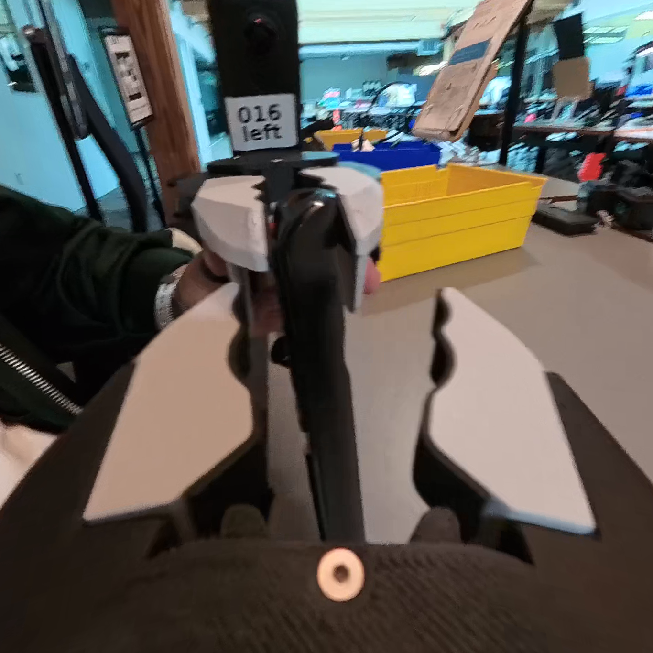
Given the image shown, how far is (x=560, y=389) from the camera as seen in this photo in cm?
8.5

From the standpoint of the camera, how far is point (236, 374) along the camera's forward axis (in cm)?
9.7

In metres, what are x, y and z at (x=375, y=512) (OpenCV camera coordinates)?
(0.030, 0.109, 0.231)

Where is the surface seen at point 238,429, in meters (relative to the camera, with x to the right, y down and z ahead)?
(-0.017, 0.020, 0.077)

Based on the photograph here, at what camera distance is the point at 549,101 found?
318.7 cm

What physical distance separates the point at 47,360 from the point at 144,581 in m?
0.31

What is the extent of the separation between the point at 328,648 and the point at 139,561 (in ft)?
0.10

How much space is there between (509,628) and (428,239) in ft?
1.60

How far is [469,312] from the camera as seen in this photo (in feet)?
0.36

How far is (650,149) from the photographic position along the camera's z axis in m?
1.79

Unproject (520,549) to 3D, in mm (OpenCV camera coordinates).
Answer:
(30, 34, 60)

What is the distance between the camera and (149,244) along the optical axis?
350 millimetres

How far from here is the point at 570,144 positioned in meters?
2.29

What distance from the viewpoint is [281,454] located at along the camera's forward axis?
27.5cm

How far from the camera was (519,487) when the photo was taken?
6.6cm

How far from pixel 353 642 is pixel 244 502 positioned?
0.04 metres
